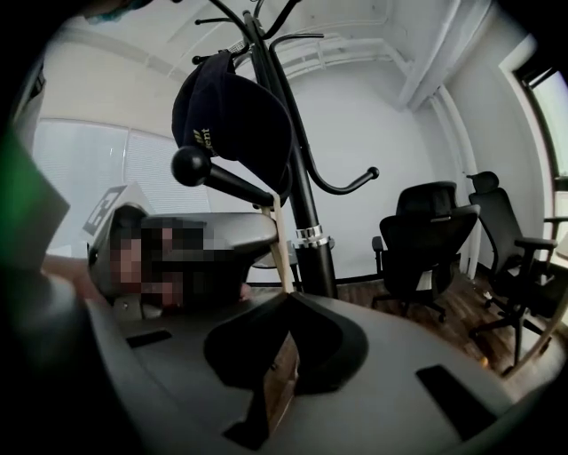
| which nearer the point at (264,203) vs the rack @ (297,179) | point at (264,203) |
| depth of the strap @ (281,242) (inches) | 5 |
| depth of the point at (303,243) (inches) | 7 |
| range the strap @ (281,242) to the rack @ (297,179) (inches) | 3 |
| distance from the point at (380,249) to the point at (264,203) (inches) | 43 |
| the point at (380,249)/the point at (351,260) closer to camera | point at (380,249) |
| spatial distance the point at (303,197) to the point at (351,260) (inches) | 60 |
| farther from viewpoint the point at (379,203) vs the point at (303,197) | point at (379,203) |
